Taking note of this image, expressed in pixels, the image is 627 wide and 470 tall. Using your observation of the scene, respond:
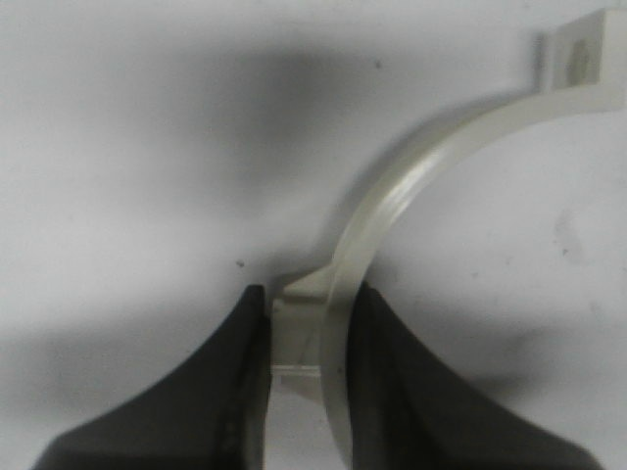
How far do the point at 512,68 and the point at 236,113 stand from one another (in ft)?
0.241

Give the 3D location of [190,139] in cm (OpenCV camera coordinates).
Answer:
(-3.1, -1.8, 11.9)

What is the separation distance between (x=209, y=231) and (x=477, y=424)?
3.10 inches

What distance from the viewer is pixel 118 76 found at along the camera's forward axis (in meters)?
0.114

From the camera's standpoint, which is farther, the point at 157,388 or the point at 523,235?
the point at 523,235

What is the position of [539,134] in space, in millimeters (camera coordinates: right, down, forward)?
(62, -22, 133)

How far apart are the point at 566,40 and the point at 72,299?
14.0 cm

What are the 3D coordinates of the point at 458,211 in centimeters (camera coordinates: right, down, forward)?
(4.0, 0.0, 13.3)

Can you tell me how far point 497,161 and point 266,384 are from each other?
8.4 centimetres

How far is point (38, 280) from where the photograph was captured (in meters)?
0.119

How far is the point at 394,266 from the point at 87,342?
0.082 m

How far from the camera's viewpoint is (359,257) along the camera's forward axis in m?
0.117

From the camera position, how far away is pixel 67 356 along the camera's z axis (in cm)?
12.3

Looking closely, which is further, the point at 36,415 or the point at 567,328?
the point at 567,328

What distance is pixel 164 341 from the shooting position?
0.414 feet

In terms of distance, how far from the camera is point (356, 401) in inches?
4.39

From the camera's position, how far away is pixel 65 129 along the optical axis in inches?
4.49

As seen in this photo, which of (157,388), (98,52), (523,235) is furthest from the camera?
(523,235)

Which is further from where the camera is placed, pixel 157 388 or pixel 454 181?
pixel 454 181

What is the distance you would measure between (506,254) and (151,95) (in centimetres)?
10.4

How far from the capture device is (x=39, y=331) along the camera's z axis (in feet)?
0.396

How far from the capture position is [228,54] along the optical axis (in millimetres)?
117

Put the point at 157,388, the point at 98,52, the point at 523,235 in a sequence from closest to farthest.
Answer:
the point at 157,388 → the point at 98,52 → the point at 523,235
